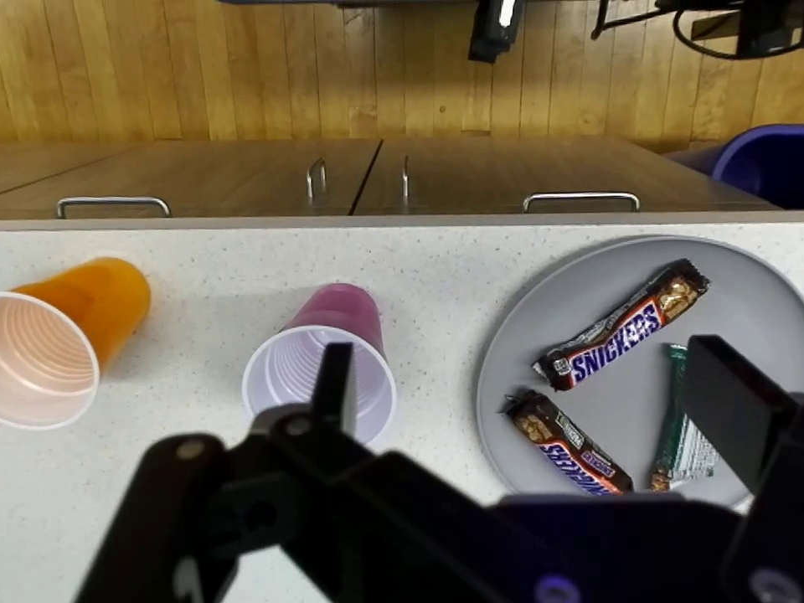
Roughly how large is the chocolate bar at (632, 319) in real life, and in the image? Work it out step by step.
True size ≈ 13.2 cm
Edge pixels: (548, 380), (699, 272)
Size in pixels = √((699 - 548)² + (380 - 272)²) = 186 px
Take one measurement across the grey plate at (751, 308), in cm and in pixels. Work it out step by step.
True size ≈ 25.5 cm
Edge pixels: (482, 443), (783, 277)
Size in pixels = √((783 - 482)² + (443 - 277)²) = 344 px
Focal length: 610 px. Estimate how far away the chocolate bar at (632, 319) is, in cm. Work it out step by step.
Distance from the camera = focal length · true size / size in pixels = 610 · 13.2 / 186 = 43.3 cm
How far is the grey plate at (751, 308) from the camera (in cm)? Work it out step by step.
Distance from the camera = focal length · true size / size in pixels = 610 · 25.5 / 344 = 45.2 cm
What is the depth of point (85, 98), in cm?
125.8
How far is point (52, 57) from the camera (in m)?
1.231
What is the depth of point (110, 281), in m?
0.424
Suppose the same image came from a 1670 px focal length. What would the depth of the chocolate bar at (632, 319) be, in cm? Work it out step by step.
Distance from the camera = focal length · true size / size in pixels = 1670 · 13.2 / 186 = 118.5 cm
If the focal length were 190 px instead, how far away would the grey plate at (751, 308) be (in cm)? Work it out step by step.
Distance from the camera = focal length · true size / size in pixels = 190 · 25.5 / 344 = 14.1 cm
